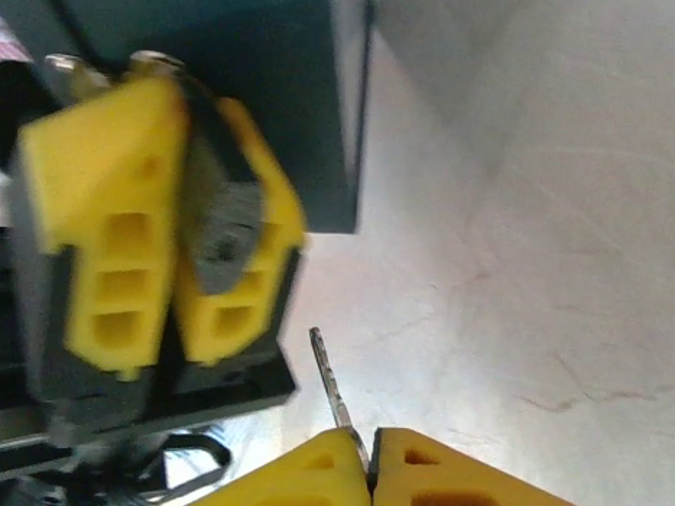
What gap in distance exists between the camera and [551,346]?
177mm

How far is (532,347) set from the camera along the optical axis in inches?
7.31

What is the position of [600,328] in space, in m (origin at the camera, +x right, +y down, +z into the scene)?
(0.075, 0.022, 0.159)

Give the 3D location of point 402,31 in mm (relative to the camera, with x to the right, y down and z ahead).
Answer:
(28, -95, 240)

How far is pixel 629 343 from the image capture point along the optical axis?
5.89 inches

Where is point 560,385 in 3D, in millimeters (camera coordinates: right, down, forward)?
(70, 42, 176)

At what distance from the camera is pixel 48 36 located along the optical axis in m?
0.12

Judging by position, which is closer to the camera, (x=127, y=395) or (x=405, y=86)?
(x=127, y=395)

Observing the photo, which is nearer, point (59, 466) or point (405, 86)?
point (59, 466)

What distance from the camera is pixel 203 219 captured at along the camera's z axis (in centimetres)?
10.9

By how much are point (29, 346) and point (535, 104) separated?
0.15 meters

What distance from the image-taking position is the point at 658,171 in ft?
0.45

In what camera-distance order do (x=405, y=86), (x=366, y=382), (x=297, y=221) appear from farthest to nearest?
(x=366, y=382) > (x=405, y=86) > (x=297, y=221)

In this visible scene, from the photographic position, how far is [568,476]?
0.577 feet

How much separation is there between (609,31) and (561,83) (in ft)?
0.07

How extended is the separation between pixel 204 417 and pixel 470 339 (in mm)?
107

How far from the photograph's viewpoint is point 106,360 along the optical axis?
0.13 metres

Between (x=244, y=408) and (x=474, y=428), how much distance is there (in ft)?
0.33

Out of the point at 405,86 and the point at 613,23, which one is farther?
the point at 405,86

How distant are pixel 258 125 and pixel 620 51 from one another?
0.10 meters

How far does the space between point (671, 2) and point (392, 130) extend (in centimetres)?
14.0

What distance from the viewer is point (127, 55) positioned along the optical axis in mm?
125

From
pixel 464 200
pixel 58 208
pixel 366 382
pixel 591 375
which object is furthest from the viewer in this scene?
pixel 366 382
